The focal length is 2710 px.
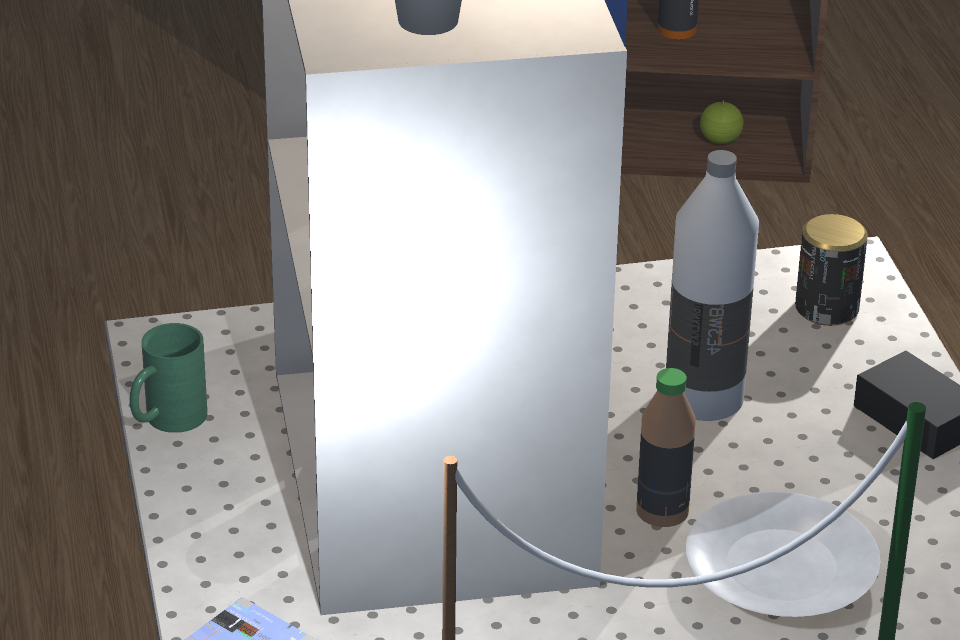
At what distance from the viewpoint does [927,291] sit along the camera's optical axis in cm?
444.8

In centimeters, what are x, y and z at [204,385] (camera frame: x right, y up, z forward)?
(-29.8, -7.1, 293.5)

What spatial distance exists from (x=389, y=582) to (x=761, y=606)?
0.370m

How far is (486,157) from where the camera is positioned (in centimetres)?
242.3

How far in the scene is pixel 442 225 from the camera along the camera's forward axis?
2.457 meters

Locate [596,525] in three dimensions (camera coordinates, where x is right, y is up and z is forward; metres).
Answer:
(0.116, -0.204, 2.693)

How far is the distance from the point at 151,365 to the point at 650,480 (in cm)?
54.9

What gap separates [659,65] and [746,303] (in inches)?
69.26

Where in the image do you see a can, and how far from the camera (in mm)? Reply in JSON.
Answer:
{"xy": [831, 269], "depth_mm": 3070}

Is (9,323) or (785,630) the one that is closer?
(785,630)

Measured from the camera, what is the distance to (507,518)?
266.8cm

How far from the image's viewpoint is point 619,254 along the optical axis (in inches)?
178.12

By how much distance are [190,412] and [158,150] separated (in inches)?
74.95

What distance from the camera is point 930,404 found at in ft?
9.596

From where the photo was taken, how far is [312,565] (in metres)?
2.752

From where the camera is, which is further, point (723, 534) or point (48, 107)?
point (48, 107)

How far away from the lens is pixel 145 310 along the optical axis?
4.373 metres

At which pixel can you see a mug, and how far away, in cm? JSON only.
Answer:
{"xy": [172, 379], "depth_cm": 289.7}

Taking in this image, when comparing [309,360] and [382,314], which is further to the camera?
[309,360]
